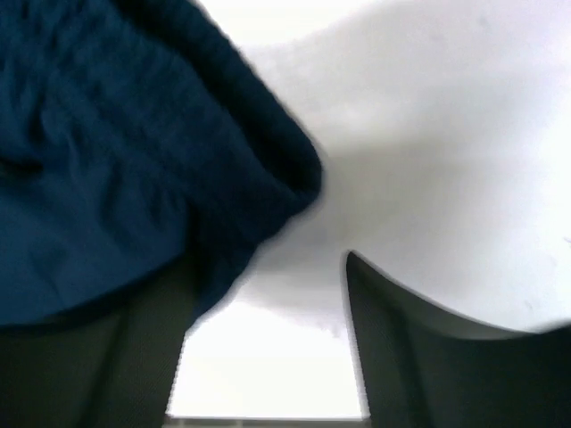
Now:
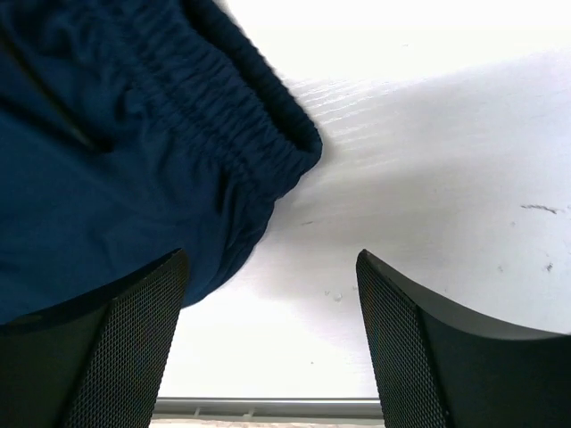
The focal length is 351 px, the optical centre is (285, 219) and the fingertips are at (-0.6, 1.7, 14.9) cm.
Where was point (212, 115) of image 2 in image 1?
[170, 142]
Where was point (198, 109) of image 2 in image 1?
[149, 133]
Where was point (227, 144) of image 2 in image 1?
[196, 180]
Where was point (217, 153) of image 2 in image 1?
[183, 189]
